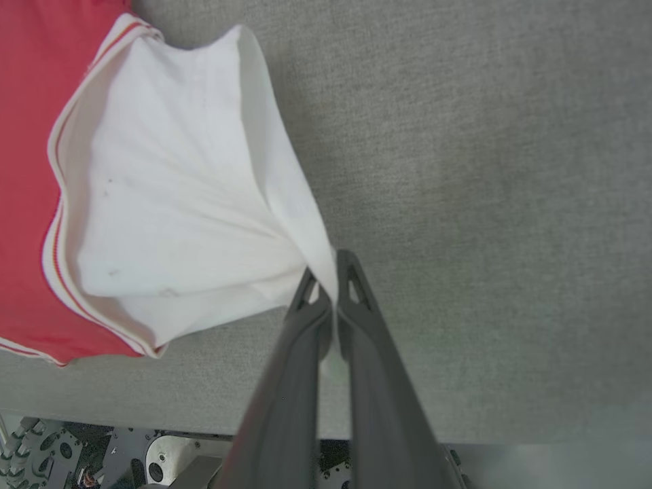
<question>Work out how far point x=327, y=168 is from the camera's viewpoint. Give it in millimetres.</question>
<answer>142</answer>
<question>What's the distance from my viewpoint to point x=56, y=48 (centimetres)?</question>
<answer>15.4</answer>
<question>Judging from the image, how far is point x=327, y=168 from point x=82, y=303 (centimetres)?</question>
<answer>12.4</answer>
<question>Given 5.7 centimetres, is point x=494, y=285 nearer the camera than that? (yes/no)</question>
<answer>No.</answer>
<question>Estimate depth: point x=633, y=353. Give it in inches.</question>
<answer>5.0</answer>
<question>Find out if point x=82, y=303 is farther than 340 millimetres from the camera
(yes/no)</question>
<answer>No.</answer>
